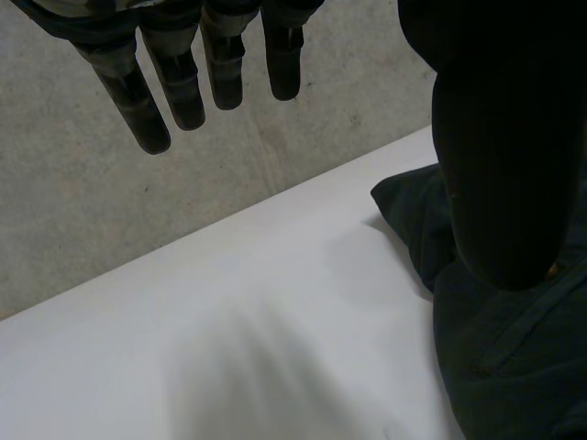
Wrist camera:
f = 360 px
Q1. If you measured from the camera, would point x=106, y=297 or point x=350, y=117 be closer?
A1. Point x=106, y=297

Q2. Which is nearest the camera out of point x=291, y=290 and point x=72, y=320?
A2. Point x=291, y=290

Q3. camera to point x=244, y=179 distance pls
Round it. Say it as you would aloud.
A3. Sixty-six centimetres

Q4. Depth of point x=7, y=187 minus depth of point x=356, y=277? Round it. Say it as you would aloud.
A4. Twenty centimetres

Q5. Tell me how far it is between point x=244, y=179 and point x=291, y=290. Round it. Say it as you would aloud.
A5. Thirty-seven centimetres

